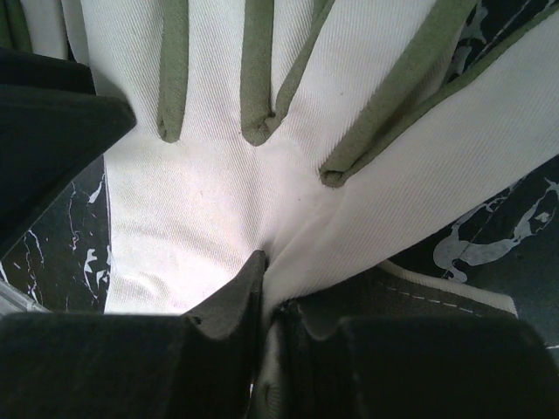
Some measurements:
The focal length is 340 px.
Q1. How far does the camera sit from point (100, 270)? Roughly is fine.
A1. 0.21 meters

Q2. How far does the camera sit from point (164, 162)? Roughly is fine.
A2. 0.14 meters

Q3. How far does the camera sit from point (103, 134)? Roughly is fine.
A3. 0.12 meters

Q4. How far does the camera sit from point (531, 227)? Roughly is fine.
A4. 0.11 meters

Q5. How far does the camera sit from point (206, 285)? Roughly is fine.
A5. 0.17 meters

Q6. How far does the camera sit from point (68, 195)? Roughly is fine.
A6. 0.20 meters

